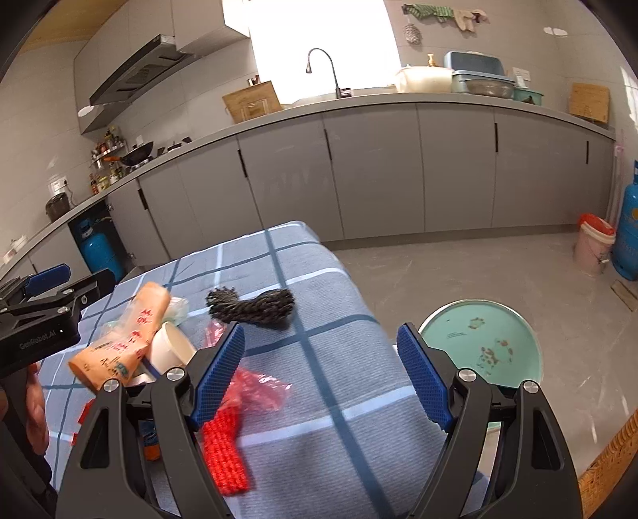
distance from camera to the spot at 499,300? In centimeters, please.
roughly 80.9 centimeters
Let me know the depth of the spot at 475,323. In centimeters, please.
roughly 36.8 centimeters
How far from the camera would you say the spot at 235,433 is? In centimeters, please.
roughly 16.3 centimeters
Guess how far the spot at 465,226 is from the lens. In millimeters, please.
roughly 1133 millimeters
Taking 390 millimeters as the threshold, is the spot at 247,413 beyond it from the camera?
no
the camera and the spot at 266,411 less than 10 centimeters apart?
no
